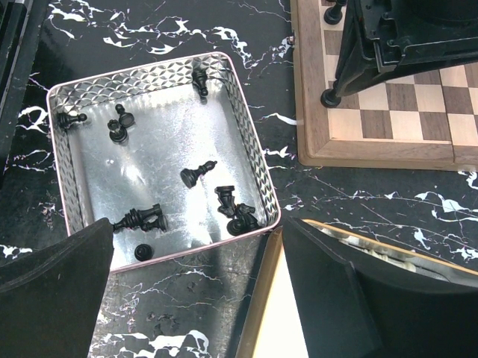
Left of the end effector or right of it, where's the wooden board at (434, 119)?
right
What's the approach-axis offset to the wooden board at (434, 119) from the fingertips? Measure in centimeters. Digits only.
16.8
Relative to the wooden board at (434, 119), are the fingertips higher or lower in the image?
lower
